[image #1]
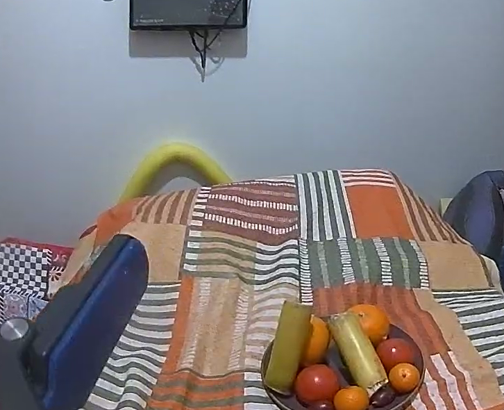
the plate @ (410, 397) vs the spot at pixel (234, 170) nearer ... the plate @ (410, 397)
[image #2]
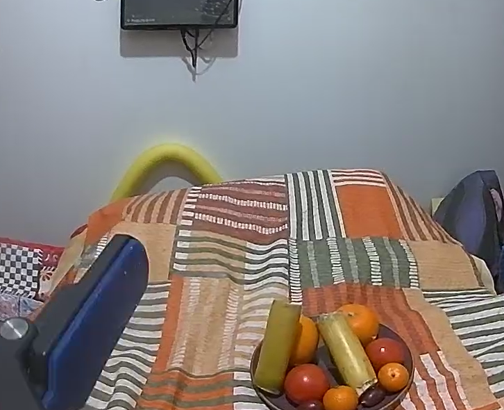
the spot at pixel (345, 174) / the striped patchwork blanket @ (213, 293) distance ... 46.4 cm
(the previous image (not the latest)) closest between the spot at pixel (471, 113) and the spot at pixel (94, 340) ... the spot at pixel (94, 340)
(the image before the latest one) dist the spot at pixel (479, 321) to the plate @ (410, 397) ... 19.2 cm
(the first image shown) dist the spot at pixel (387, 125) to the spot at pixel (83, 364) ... 163.3 cm
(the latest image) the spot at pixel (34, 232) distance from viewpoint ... 158.8 cm
